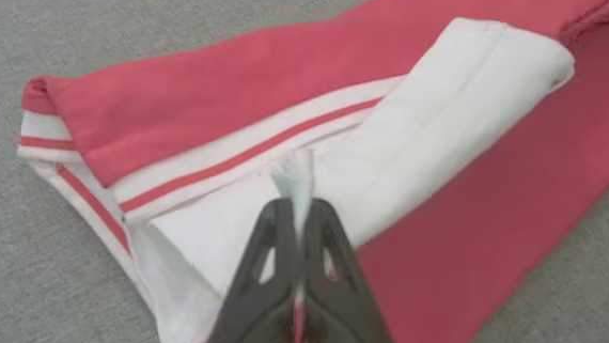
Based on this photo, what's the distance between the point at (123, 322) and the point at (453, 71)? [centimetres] Around 13.7 centimetres.
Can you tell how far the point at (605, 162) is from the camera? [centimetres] Around 23.0 centimetres.
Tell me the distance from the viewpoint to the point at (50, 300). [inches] 7.1 inches.
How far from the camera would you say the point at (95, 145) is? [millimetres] Approximately 180 millimetres.
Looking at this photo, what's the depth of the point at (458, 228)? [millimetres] 203 millimetres.
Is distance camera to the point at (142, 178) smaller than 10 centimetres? no
